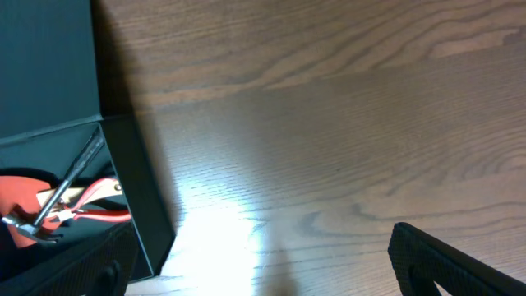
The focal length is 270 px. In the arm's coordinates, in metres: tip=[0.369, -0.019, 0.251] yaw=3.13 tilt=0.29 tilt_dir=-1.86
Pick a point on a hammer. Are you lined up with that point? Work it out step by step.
Hammer: at (29, 228)
Spot straight below the gripper: (245, 142)
Error right in the picture ≈ -0.270 m
Error up in the picture ≈ -0.104 m
Picture right, in the arm's axes = (cos(yaw), sin(yaw)) = (cos(3.13), sin(3.13)) = (-1.000, 0.012)
Picture up, in the arm's axes = (-sin(yaw), cos(yaw)) = (-0.012, -1.000)
Move = error right · picture right + error up · picture up = -0.270 · (-1.000, 0.012) + (-0.104) · (-0.012, -1.000) = (0.271, 0.101) m
Target = tip + move = (0.369, -0.019) + (0.271, 0.101) = (0.640, 0.082) m
Distance to move = √(0.271² + 0.101²) = 0.289 m
Lined up (within 0.02 m)? 0.289 ≥ 0.02, so no
